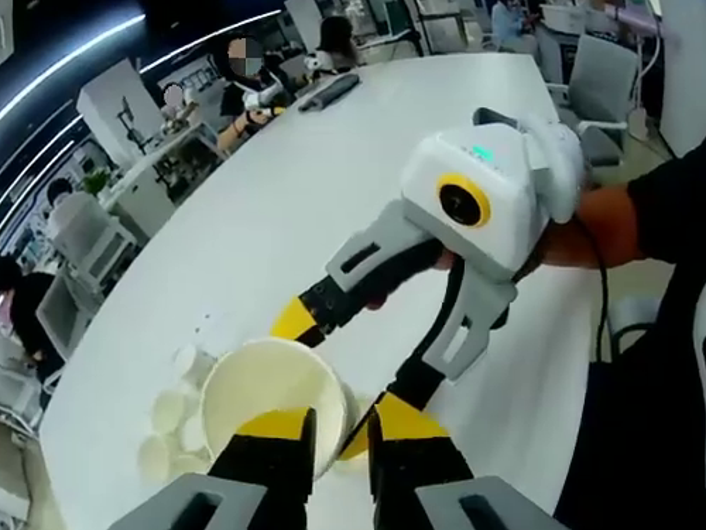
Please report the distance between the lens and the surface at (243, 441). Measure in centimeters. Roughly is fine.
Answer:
8 centimeters
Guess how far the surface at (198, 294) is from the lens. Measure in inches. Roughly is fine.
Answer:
23 inches
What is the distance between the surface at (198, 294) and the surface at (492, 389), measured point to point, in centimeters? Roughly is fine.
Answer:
57 centimeters
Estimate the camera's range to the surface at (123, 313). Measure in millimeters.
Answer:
657 millimeters
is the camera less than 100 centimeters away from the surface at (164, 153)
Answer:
no
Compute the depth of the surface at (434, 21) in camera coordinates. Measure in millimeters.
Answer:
2944 millimeters
